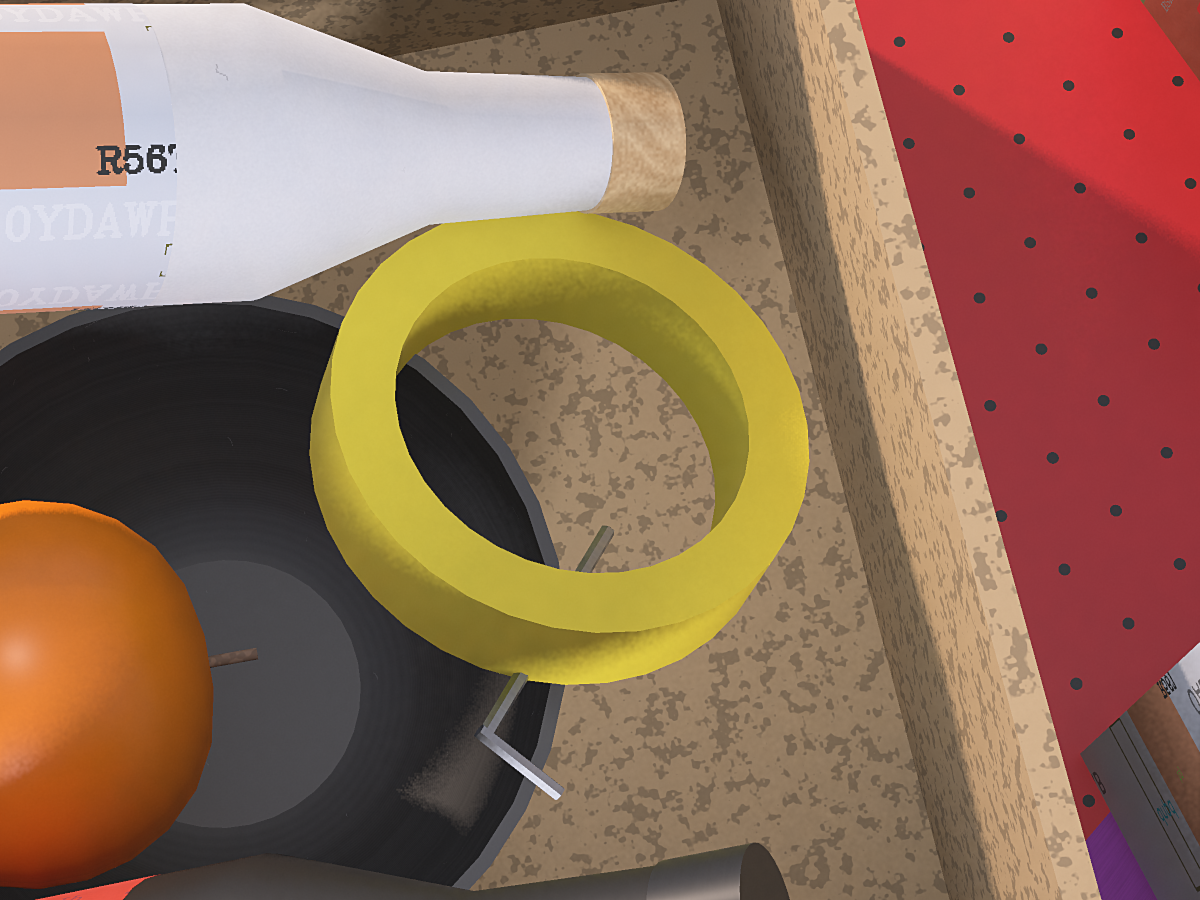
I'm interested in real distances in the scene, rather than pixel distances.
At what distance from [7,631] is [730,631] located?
0.178 meters

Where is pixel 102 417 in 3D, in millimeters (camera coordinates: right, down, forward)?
(-112, -7, 610)

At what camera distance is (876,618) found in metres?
0.629

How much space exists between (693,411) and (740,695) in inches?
2.83

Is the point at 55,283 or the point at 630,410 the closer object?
the point at 55,283

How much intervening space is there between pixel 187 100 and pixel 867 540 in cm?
19.6

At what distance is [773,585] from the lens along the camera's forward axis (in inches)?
24.85

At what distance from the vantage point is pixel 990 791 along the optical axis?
1.770ft

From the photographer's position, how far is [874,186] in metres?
0.534

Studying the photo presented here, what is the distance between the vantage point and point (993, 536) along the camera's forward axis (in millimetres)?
514

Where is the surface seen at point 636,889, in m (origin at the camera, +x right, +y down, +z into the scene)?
(0.006, 0.075, 0.464)

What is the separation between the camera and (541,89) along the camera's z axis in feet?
1.853

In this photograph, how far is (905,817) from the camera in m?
0.616

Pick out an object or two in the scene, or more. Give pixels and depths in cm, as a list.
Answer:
- bottle (279,152): 52.0 cm

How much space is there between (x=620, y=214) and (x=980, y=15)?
0.106 m

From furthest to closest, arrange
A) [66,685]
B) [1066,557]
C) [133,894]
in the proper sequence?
[1066,557]
[66,685]
[133,894]

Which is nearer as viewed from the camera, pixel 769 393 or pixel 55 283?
pixel 55 283

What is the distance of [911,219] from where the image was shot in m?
0.532
